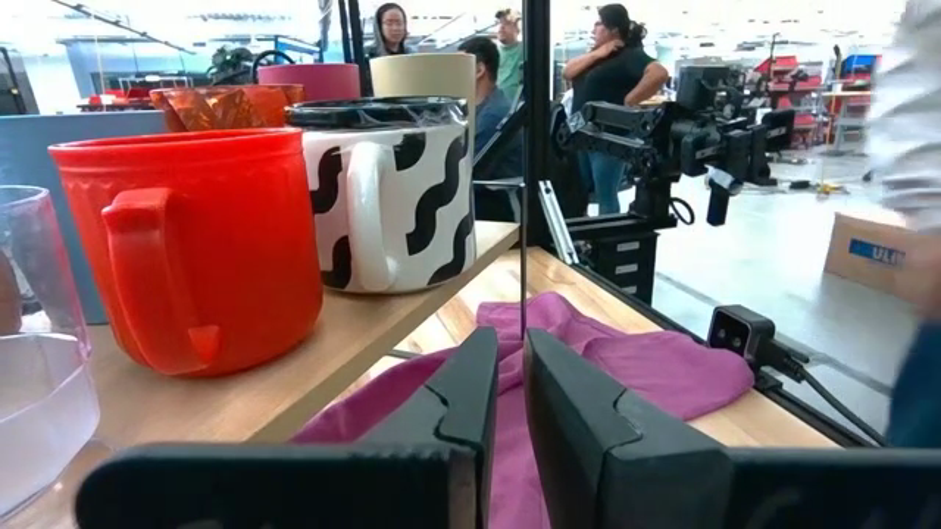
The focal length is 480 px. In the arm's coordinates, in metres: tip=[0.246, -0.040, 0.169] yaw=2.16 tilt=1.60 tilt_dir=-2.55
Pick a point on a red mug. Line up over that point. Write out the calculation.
Red mug: pixel (191, 199)
Where the gripper would land: (521, 519)
Error right in the picture ≈ -0.099 m
Error up in the picture ≈ 0.053 m
Picture right, in the arm's axes = (cos(yaw), sin(yaw)) = (cos(2.16), sin(2.16)) = (-0.556, 0.831)
Picture up, in the arm's axes = (-sin(yaw), cos(yaw)) = (-0.831, -0.556)
Move = error right · picture right + error up · picture up = -0.099 · (-0.556, 0.831) + 0.053 · (-0.831, -0.556) = (0.011, -0.112) m
Target = tip + move = (0.246, -0.040) + (0.011, -0.112) = (0.257, -0.152) m
Distance to move = √(0.011² + (-0.112)²) = 0.113 m
Lined up before moving (within 0.02 m)? 0.113 ≥ 0.02, so no
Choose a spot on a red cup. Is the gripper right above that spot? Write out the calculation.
Red cup: pixel (328, 81)
Where the gripper would land: (521, 519)
Error right in the picture ≈ -0.114 m
Error up in the picture ≈ 0.274 m
Picture right, in the arm's axes = (cos(yaw), sin(yaw)) = (cos(2.16), sin(2.16)) = (-0.556, 0.831)
Picture up, in the arm's axes = (-sin(yaw), cos(yaw)) = (-0.831, -0.556)
Move = error right · picture right + error up · picture up = -0.114 · (-0.556, 0.831) + 0.274 · (-0.831, -0.556) = (-0.164, -0.247) m
Target = tip + move = (0.246, -0.040) + (-0.164, -0.247) = (0.082, -0.287) m
Distance to move = √((-0.164)² + (-0.247)²) = 0.296 m
Lined up (within 0.02 m)? 0.296 ≥ 0.02, so no
